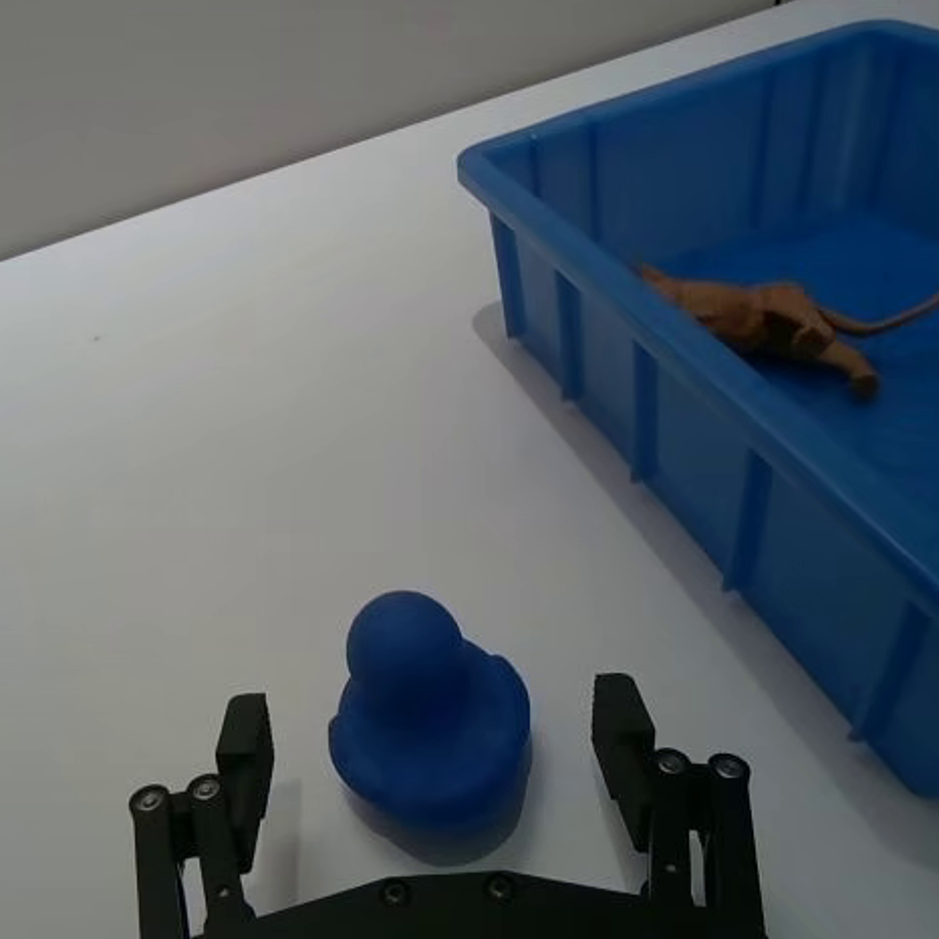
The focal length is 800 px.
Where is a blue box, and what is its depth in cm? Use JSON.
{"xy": [849, 162], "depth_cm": 31.4}
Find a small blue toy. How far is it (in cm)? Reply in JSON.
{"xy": [432, 722], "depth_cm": 15.6}
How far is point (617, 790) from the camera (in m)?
0.161
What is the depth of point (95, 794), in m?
0.197
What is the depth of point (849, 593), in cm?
15.4
